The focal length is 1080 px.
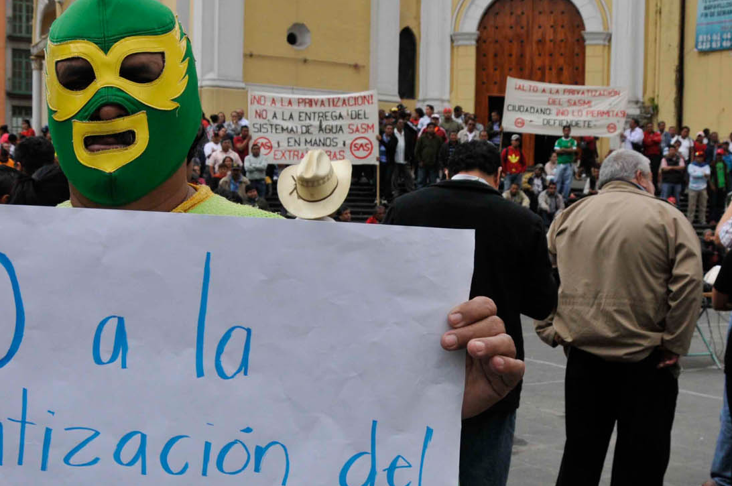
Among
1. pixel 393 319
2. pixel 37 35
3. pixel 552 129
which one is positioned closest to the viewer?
pixel 393 319

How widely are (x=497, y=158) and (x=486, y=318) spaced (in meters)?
2.87

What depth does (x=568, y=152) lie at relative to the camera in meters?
19.8

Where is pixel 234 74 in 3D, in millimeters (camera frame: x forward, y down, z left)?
(25046, -3846, 3019)

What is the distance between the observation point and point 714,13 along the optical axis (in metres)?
26.1

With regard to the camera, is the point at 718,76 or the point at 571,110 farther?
the point at 718,76

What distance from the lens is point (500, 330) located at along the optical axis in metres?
1.78

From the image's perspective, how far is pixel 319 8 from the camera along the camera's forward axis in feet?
85.8

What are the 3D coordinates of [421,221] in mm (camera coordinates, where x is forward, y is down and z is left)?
(4365, -85, -224)

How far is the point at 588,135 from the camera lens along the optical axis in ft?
69.8

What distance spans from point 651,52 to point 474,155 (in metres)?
24.2

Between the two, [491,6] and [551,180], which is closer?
[551,180]

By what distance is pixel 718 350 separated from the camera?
1246 cm

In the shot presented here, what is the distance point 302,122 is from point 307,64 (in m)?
10.0

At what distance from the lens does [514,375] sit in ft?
5.66

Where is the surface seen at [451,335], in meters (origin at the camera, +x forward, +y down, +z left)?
(1.74, 0.15, -0.14)

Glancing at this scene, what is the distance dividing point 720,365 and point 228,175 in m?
9.08

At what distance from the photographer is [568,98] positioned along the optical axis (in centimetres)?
2038

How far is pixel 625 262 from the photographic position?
512 centimetres

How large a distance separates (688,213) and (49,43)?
21371mm

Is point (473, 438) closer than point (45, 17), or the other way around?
point (473, 438)

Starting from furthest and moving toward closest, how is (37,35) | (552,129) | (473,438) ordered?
(37,35) > (552,129) > (473,438)

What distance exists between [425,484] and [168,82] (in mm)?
859
